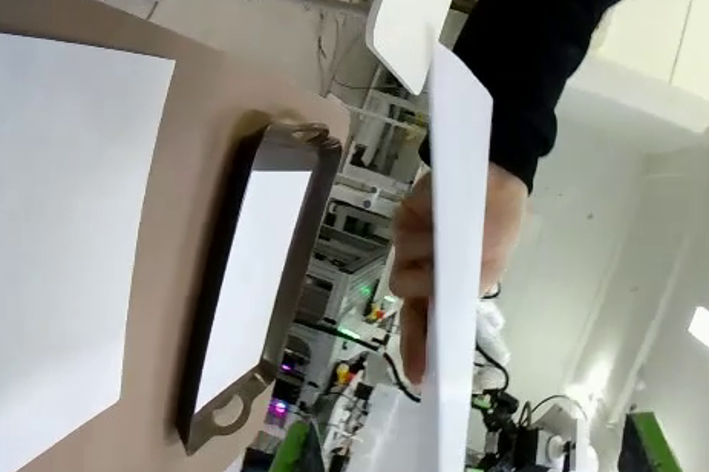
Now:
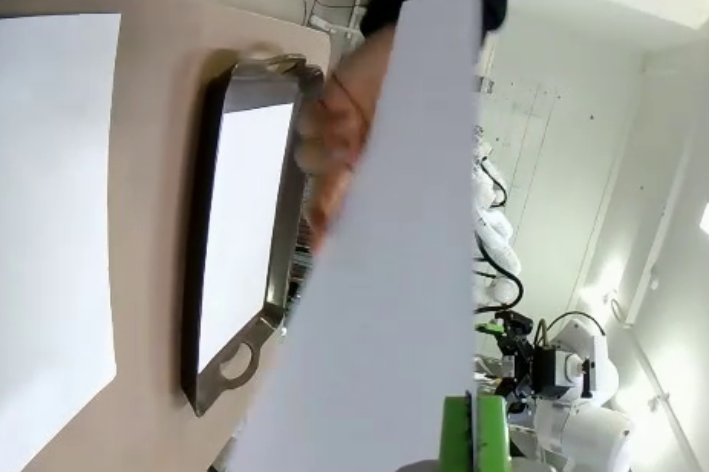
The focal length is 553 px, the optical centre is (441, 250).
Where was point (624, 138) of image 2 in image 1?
[621, 239]
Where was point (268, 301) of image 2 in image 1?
[264, 358]
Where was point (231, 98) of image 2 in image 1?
[260, 158]
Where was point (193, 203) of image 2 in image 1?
[211, 250]
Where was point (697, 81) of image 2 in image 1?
[697, 186]
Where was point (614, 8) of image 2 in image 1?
[621, 110]
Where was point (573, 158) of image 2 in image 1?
[570, 256]
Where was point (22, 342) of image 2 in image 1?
[42, 347]
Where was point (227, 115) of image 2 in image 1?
[254, 173]
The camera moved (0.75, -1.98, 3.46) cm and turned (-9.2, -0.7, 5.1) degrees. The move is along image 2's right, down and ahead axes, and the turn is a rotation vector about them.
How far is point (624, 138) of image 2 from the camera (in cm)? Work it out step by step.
In image 1: (621, 239)
Lens distortion: too large to triangulate
Estimated depth ~ 550.1 cm
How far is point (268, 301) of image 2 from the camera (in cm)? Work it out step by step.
In image 1: (264, 358)
Lens distortion: too large to triangulate
Estimated depth ~ 79.8 cm
